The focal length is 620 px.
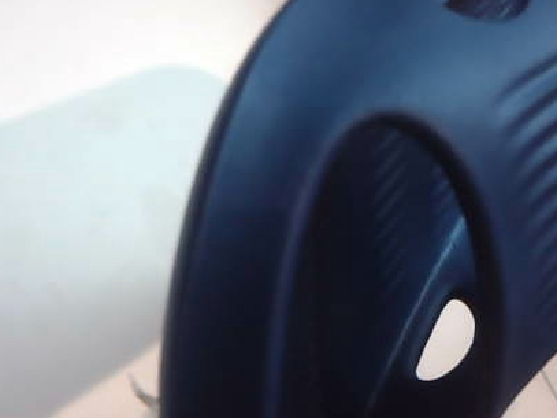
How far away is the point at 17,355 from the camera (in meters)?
0.281

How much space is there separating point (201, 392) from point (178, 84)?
1.054ft

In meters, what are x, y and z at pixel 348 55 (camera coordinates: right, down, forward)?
(0.011, -0.024, 0.096)

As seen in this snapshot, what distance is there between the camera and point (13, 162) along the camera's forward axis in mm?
311

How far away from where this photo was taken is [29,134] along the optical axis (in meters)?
0.321

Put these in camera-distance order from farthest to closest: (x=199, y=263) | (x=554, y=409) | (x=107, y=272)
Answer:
(x=554, y=409) → (x=107, y=272) → (x=199, y=263)

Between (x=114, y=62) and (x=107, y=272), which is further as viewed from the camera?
(x=114, y=62)

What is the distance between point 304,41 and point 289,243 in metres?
0.031

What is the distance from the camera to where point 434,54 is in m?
0.099

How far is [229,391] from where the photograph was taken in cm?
9.1

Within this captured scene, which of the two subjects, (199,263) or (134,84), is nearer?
(199,263)

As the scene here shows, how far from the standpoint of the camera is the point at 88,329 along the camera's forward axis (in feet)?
0.995

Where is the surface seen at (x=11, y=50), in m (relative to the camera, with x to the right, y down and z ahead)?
(-0.143, -0.085, 0.332)

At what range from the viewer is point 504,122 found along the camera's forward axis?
0.102m

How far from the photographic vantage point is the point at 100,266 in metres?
0.317

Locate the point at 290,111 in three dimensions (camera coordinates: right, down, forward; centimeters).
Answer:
(0.2, -1.5, 9.3)

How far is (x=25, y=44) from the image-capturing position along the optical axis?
0.338 metres

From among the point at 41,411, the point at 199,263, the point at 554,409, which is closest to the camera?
the point at 199,263

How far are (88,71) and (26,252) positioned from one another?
11.4 centimetres

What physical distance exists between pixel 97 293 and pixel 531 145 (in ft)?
0.827

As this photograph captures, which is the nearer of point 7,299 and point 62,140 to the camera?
point 7,299

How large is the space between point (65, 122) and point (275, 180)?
0.891ft
